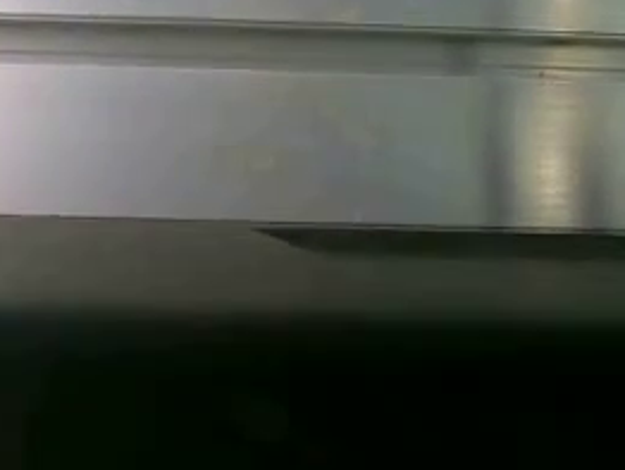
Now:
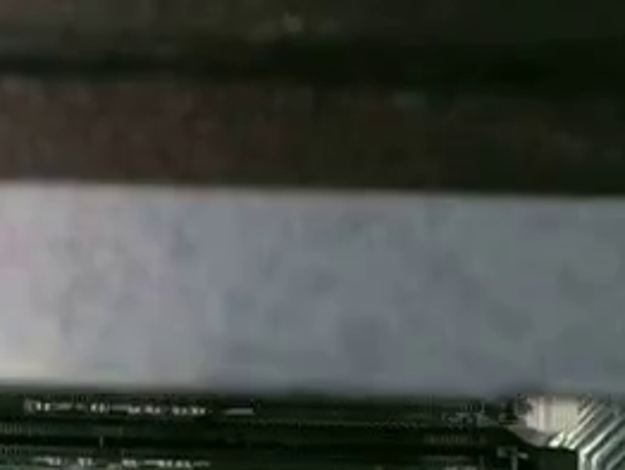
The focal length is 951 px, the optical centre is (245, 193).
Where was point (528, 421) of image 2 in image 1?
out of view
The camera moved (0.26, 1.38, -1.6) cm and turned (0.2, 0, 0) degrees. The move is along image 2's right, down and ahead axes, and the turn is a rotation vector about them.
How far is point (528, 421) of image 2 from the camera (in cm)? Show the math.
Match in image 1: out of view, so can't triangulate
Estimated depth ≈ 16.5 cm
